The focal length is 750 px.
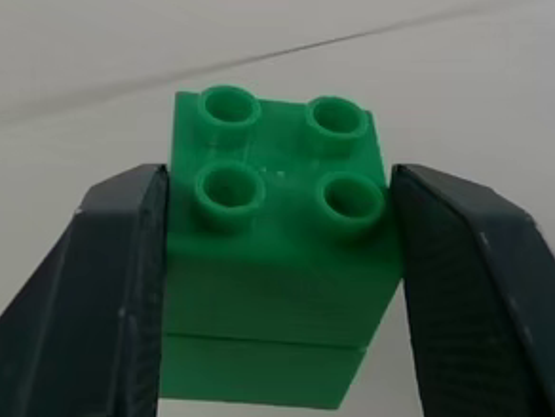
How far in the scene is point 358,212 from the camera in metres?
0.101

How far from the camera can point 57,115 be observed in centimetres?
27.0

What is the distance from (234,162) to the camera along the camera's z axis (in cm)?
9.6

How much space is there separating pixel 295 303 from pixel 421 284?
18 mm

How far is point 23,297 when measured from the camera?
0.069m

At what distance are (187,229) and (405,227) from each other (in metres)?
0.027

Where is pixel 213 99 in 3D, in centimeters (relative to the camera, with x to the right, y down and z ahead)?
(-0.9, -1.5, 10.5)

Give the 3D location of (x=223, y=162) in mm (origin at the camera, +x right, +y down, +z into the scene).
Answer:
(-7, -6, 96)

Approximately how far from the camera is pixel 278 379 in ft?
0.367

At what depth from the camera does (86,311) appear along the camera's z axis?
0.066 m

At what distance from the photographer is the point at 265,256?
0.306 feet

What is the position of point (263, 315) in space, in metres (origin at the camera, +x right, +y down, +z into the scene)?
(-0.002, 0.014, 0.101)

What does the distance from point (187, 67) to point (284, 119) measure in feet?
0.693

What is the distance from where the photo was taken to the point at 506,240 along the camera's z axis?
7.4 cm

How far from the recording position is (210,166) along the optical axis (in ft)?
0.313
